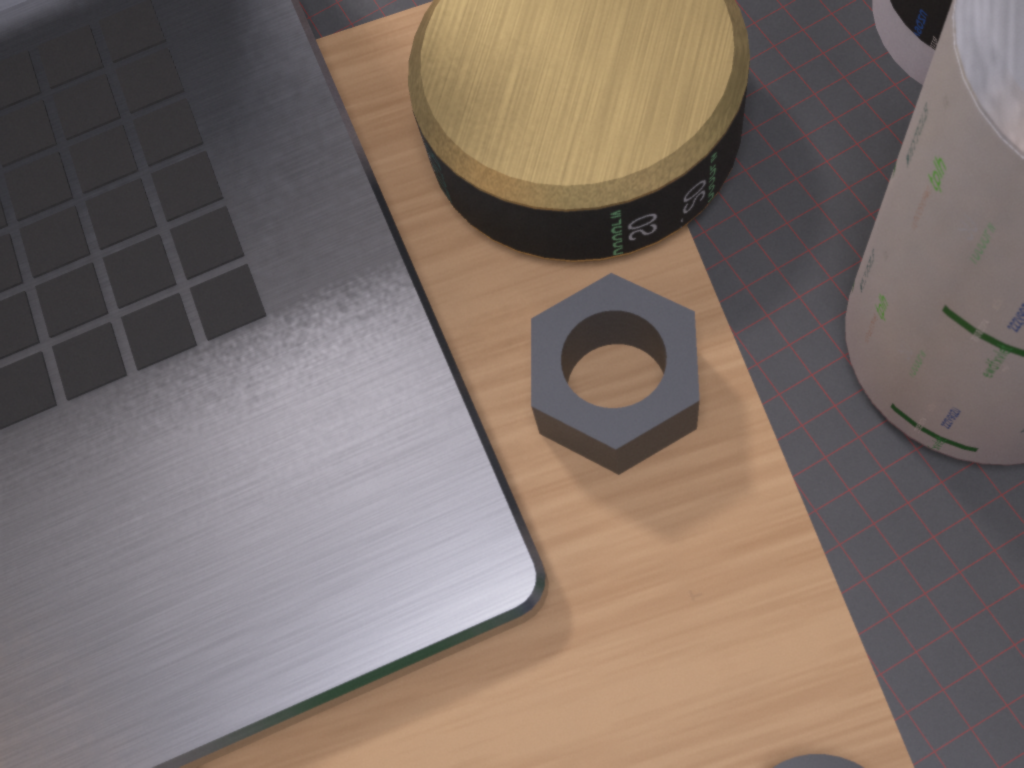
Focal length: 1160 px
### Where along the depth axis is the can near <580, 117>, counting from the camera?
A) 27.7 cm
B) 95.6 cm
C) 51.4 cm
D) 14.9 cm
A) 27.7 cm

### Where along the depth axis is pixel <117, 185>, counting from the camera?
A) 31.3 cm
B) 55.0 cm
A) 31.3 cm

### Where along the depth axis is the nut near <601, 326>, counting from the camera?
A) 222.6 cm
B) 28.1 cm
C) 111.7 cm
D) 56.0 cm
B) 28.1 cm

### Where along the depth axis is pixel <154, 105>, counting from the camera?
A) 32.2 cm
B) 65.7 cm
A) 32.2 cm

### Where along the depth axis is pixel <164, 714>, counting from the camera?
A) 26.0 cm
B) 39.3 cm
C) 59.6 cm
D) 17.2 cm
A) 26.0 cm

